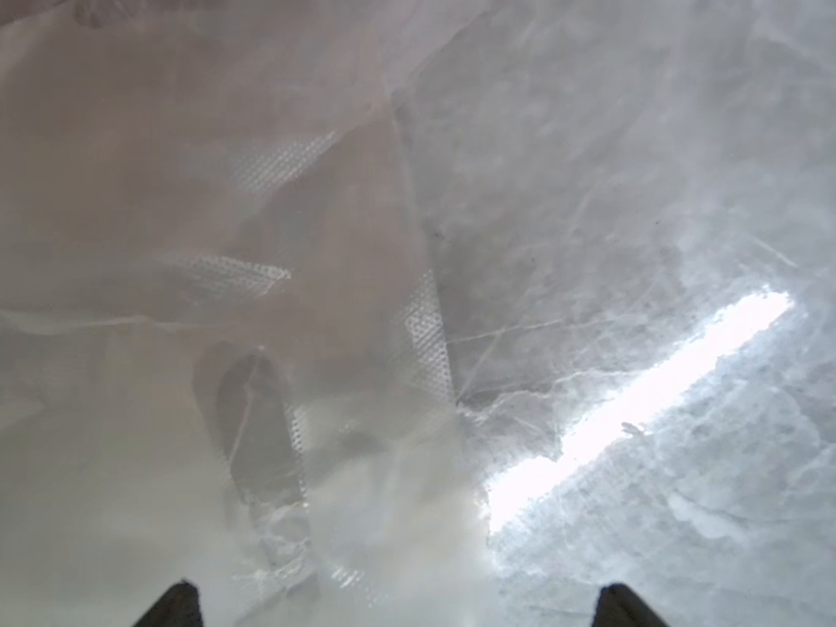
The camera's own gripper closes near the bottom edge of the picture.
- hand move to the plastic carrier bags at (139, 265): left: 8 cm, up: 3 cm and forward: 9 cm
